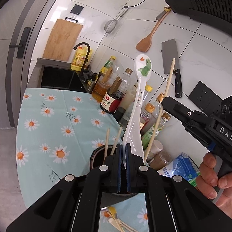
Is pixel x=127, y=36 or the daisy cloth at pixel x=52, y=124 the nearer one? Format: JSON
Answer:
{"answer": "daisy cloth at pixel x=52, y=124"}
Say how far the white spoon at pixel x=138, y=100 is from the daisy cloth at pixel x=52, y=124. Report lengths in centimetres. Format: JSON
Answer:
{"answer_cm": 35.6}
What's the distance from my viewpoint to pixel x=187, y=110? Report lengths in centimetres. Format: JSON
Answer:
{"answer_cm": 12.1}
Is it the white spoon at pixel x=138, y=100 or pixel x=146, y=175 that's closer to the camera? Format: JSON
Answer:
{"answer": "pixel x=146, y=175"}
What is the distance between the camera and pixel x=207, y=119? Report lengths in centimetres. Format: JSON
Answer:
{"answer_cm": 9.3}
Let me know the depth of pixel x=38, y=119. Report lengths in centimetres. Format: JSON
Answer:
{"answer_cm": 34.7}
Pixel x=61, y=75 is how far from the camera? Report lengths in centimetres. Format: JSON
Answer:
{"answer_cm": 86.1}
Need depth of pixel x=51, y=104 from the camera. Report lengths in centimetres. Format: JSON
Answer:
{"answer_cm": 44.7}
